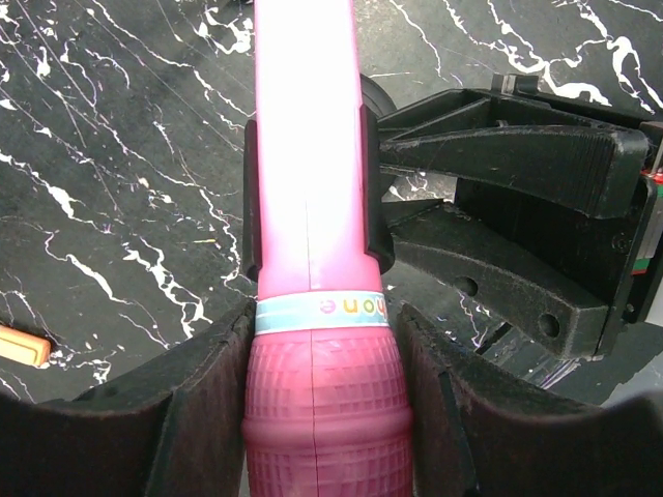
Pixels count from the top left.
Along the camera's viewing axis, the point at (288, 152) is 4.7in out.
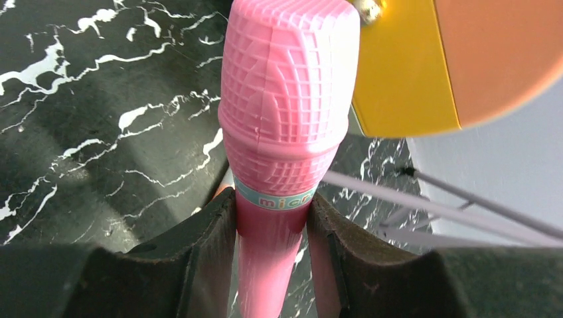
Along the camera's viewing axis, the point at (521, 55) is 6.8in out.
